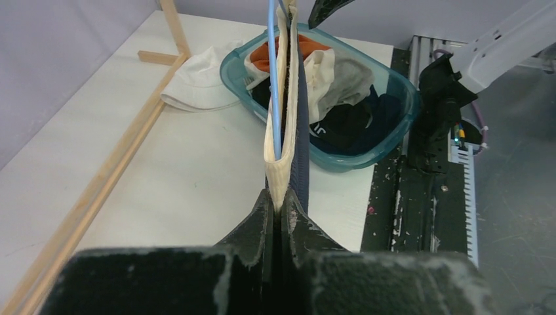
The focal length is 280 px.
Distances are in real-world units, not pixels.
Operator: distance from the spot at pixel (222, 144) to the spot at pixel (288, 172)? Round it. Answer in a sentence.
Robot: The real-world distance between the spot at pixel (222, 144) and the spot at pixel (288, 172) is approximately 46 cm.
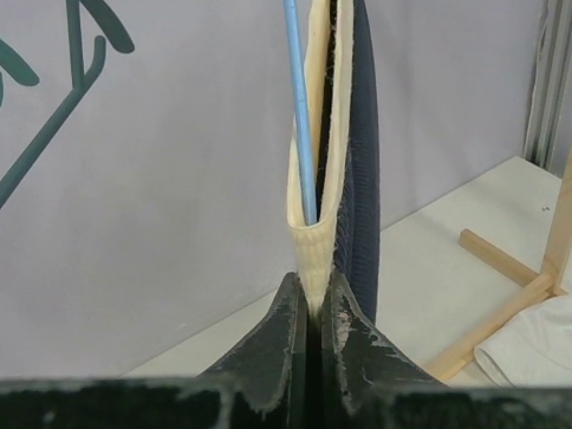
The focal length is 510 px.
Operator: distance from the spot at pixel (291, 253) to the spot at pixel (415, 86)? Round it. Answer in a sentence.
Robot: The real-world distance between the spot at pixel (291, 253) and the spot at pixel (415, 86) is approximately 27 cm.
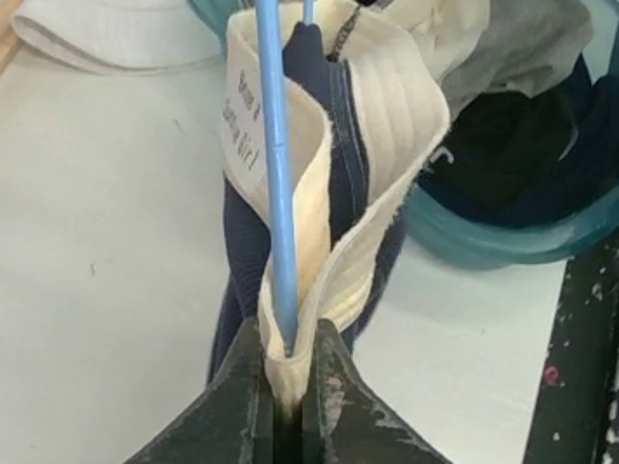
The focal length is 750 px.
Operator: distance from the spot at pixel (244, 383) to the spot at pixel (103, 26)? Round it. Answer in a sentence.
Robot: The real-world distance between the spot at pixel (244, 383) and the spot at pixel (103, 26) is approximately 56 cm.
